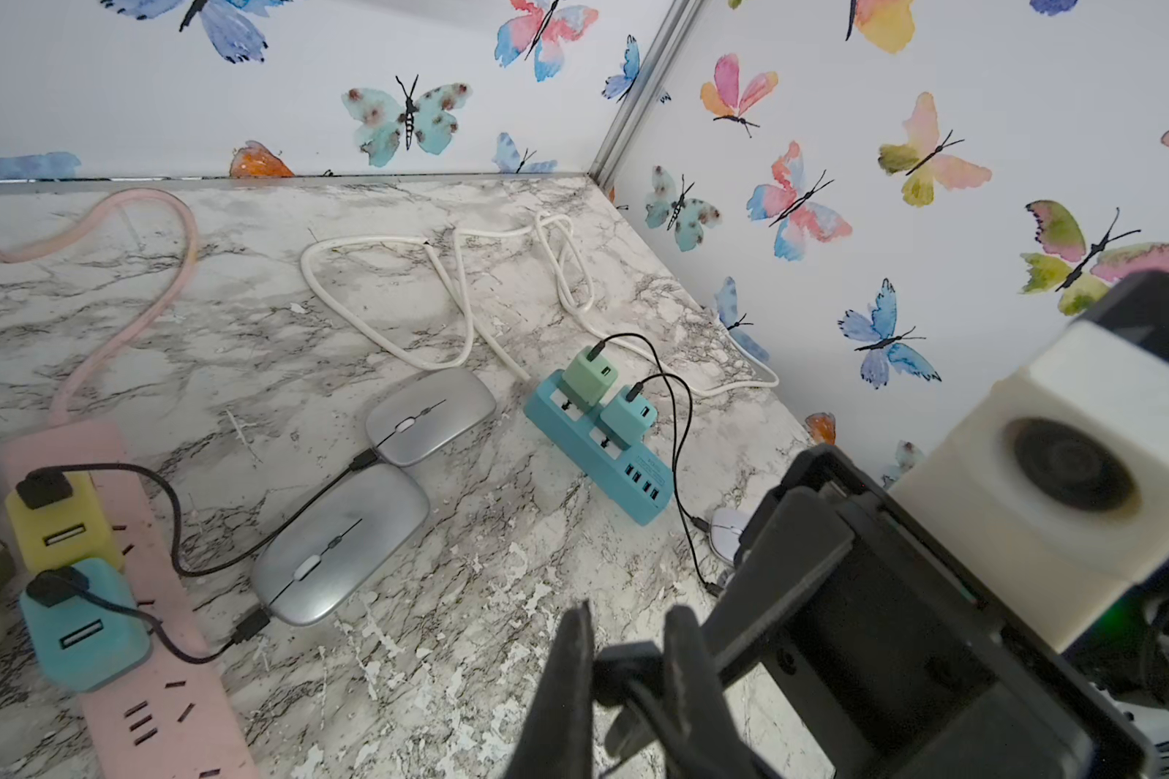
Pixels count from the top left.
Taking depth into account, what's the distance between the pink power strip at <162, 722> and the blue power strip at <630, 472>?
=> 12.9 in.
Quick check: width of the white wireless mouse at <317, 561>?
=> 2.3 in.
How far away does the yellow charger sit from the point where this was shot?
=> 8.5 in.
